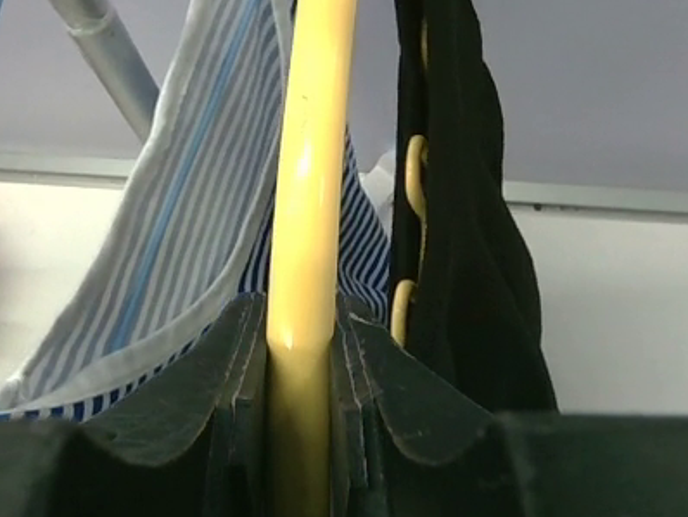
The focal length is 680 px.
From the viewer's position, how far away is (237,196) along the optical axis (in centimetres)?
32.4

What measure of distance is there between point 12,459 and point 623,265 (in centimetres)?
61.1

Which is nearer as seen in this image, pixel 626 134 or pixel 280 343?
pixel 280 343

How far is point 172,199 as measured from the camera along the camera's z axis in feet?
0.936

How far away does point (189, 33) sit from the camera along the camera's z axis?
292 millimetres

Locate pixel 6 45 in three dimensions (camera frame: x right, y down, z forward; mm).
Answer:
(-285, -179, 543)

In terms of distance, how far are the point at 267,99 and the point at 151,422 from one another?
11.22 inches

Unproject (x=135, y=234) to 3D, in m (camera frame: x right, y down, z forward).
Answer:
(-0.084, -0.010, 0.269)

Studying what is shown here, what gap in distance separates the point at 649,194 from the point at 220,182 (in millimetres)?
441

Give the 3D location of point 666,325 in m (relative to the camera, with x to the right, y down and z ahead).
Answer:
(0.257, 0.053, 0.562)

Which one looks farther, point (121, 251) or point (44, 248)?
point (44, 248)

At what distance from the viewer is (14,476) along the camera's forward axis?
0.104 ft

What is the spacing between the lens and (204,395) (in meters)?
0.088

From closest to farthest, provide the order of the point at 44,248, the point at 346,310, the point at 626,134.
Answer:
1. the point at 346,310
2. the point at 626,134
3. the point at 44,248

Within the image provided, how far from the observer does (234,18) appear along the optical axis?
1.028 ft

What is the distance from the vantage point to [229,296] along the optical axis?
12.61 inches

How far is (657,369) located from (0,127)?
0.655m

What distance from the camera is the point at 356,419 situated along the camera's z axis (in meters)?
0.081

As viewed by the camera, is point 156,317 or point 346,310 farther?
point 156,317

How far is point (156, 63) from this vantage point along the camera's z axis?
0.536 metres

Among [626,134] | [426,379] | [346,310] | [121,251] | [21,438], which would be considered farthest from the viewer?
[626,134]

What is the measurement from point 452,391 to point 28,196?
0.711 m
